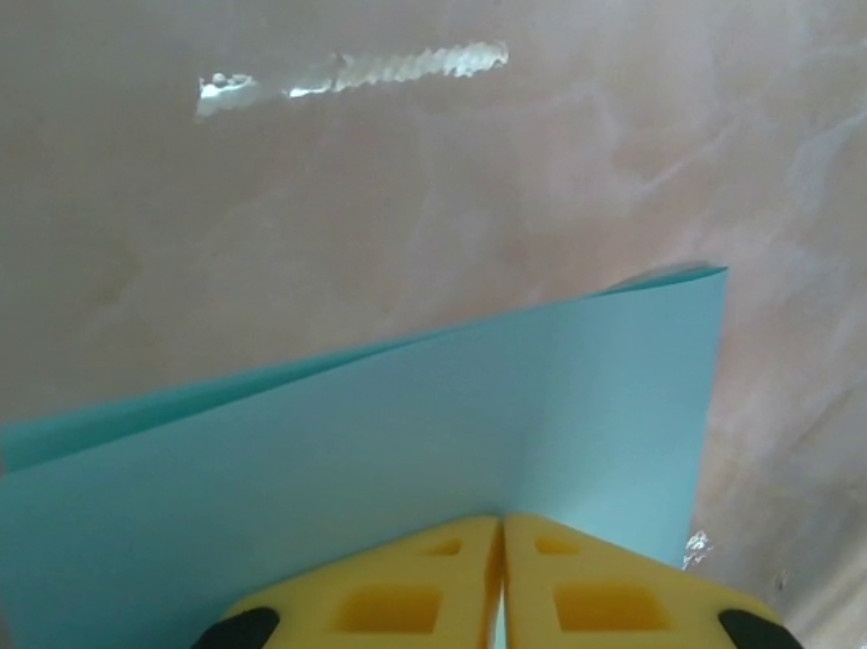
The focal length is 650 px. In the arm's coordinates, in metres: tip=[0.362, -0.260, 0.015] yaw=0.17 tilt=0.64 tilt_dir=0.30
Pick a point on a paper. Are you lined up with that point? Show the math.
Paper: at (561, 409)
Where the gripper would land if lowered straight down: (497, 542)
Gap right in the picture ≈ 0.011 m
Gap up in the picture ≈ 0.019 m
Picture right, in the arm's axes = (cos(yaw), sin(yaw)) = (cos(0.17), sin(0.17)) = (0.986, 0.169)
Picture up, in the arm's axes = (-sin(yaw), cos(yaw)) = (-0.169, 0.986)
Move = gap right * picture right + gap up * picture up = 0.011 * (0.986, 0.169) + 0.019 * (-0.169, 0.986) = (0.008, 0.021) m
Target = tip + move = (0.362, -0.260) + (0.008, 0.021) = (0.370, -0.239) m
Distance to move = sqrt(0.008^2 + 0.021^2) = 0.022 m
Lined up (within 0.02 m)? 0.022 >= 0.02, so no
